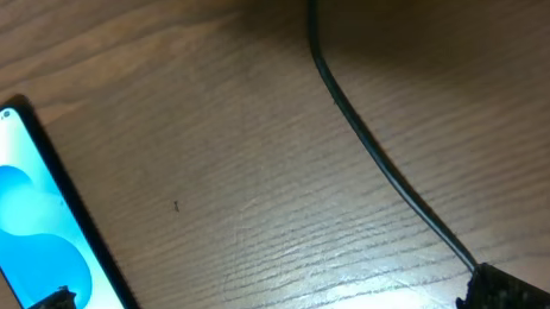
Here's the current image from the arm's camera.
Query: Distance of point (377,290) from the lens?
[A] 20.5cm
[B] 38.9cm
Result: A
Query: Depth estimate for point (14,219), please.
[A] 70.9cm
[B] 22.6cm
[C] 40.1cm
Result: B
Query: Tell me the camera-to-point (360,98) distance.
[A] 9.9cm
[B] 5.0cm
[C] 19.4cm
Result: C
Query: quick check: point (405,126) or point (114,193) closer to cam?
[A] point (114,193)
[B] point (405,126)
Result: B
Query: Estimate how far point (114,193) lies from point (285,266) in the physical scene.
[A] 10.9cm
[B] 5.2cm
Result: A
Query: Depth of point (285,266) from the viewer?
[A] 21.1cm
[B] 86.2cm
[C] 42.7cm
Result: A
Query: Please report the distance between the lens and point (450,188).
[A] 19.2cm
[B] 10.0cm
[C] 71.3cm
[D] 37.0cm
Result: A
